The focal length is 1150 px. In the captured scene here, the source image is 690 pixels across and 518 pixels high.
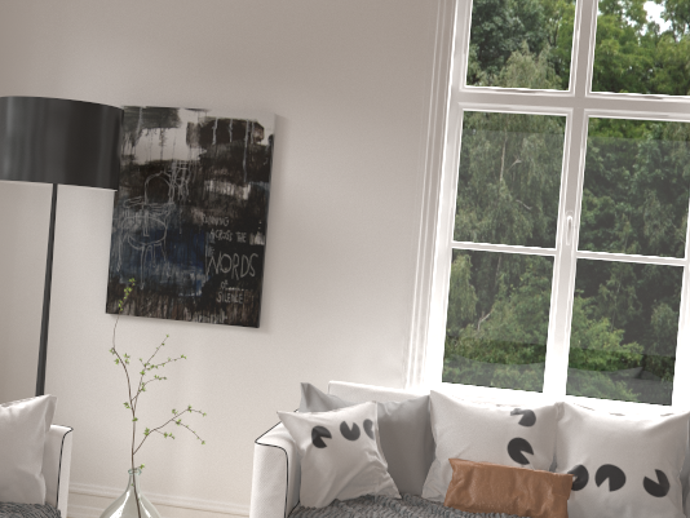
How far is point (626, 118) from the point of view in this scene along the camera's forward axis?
4.83 metres

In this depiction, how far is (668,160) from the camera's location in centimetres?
482

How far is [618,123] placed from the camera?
4848mm

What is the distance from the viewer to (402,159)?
4.77 meters

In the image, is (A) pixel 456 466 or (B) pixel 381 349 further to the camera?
(B) pixel 381 349

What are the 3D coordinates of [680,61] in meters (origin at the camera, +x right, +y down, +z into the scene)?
(1.36, -0.81, 4.81)

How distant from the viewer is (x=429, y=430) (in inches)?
163

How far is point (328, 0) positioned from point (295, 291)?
123 cm

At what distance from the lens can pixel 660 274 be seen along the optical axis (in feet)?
15.8

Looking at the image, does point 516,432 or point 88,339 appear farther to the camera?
point 88,339

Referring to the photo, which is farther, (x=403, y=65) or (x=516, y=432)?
(x=403, y=65)

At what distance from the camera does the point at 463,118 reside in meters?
4.93

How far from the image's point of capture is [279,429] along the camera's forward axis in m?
3.94

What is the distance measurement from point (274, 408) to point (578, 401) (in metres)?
1.26

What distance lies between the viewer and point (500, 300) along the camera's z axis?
16.1 feet

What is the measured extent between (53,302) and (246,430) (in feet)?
3.37

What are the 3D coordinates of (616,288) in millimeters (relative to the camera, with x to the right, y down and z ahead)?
(1118, 123, 4851)

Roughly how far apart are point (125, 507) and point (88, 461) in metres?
0.80

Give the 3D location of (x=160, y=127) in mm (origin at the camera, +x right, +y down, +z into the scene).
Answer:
(-789, -566, 4869)

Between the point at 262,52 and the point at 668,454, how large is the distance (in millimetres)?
2276

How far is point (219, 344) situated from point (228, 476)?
0.56m
